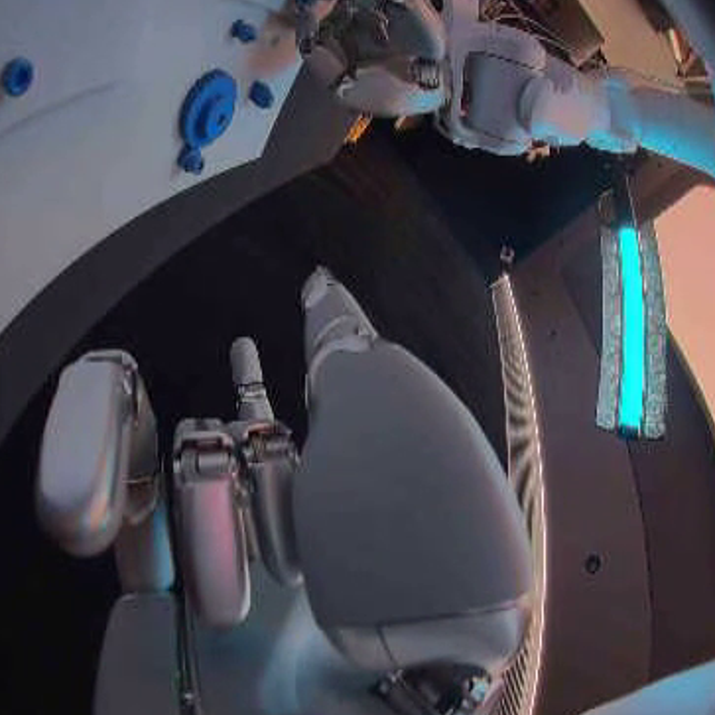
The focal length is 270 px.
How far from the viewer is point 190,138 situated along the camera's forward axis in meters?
0.172

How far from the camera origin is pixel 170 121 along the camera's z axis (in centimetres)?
15.0

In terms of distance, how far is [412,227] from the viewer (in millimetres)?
1926

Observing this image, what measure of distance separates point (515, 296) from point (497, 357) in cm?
73.4

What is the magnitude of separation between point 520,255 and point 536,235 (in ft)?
0.863

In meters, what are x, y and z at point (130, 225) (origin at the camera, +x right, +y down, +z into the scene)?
(-0.211, -0.110, 0.186)

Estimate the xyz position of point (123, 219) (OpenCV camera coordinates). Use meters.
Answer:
(-0.198, -0.105, 0.165)

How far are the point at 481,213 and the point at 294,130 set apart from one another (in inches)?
116.05

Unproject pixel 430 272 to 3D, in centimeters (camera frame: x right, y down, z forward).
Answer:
(50.7, -47.1, 180.2)

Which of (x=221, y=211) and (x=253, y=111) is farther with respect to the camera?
(x=221, y=211)

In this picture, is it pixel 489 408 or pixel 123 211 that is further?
pixel 489 408

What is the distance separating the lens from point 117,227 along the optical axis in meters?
0.162

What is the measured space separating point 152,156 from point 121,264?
0.347 feet

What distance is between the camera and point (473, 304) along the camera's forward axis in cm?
217.2

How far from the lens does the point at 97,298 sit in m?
0.186

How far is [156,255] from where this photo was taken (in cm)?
25.9

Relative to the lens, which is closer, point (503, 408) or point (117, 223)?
point (117, 223)

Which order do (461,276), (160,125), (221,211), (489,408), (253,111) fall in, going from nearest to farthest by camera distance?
(160,125)
(253,111)
(221,211)
(489,408)
(461,276)

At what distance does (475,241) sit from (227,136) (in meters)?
3.128

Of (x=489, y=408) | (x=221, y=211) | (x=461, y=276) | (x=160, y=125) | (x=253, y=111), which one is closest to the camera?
(x=160, y=125)

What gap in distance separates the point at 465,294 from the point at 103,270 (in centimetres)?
228.4

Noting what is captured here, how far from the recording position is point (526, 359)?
74.92 inches

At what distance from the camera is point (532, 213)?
2531mm
